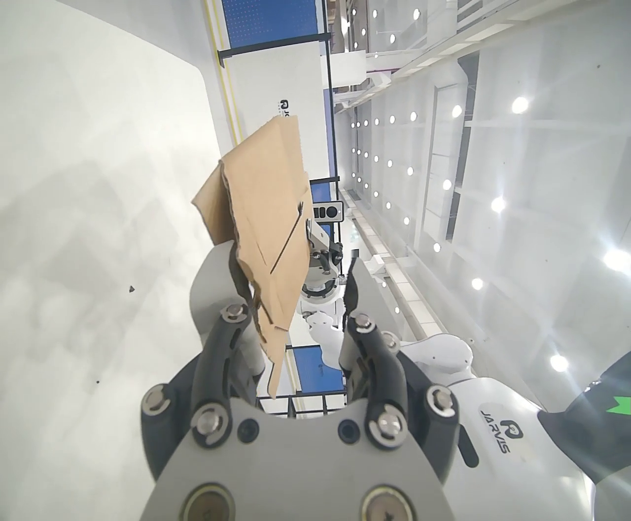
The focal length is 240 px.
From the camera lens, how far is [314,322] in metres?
0.467

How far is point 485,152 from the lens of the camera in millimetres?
4184

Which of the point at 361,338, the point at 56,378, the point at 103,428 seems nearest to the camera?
the point at 361,338

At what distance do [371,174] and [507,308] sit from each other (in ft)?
17.908

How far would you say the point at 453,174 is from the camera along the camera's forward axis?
4996 millimetres

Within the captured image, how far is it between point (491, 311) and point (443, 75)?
496.8 cm

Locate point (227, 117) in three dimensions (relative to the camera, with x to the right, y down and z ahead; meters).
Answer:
(-0.811, -1.609, 2.518)

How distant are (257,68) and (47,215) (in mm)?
3089

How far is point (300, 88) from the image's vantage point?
2520 mm

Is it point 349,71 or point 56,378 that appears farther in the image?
point 349,71

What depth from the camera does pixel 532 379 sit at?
3656 millimetres

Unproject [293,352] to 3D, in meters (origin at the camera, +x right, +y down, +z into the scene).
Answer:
(-0.138, 1.524, 4.123)

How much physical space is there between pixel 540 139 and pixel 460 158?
5.254 feet

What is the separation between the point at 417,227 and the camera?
6.214 m

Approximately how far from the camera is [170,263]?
351 mm

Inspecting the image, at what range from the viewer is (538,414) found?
38.9 cm

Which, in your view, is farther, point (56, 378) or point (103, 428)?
point (103, 428)

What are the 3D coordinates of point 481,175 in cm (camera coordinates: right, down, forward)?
(345.2, -170.1, 434.8)

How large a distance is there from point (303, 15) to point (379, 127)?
5.832 m

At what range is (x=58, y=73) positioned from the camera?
0.184 m

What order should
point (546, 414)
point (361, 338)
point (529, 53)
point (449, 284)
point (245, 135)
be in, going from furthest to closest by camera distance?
1. point (449, 284)
2. point (529, 53)
3. point (245, 135)
4. point (546, 414)
5. point (361, 338)

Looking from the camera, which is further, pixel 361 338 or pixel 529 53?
pixel 529 53

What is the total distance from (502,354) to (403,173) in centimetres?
489.9
